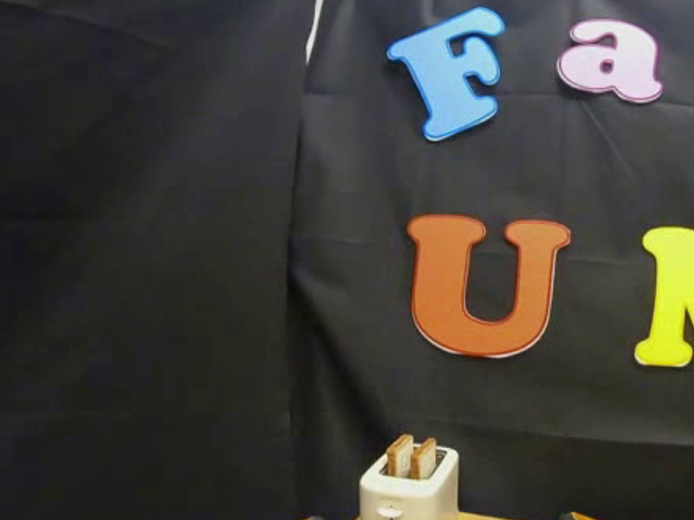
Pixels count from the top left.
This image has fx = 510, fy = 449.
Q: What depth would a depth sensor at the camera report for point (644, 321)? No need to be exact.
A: Seen from the camera, point (644, 321) lies at a depth of 0.77 metres.
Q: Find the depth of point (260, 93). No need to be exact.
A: The distance between the lens and point (260, 93) is 0.94 metres.
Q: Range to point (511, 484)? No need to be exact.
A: The distance from the camera to point (511, 484) is 0.80 metres.
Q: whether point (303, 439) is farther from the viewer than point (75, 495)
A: yes
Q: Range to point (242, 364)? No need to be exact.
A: The range from the camera to point (242, 364) is 0.89 metres.
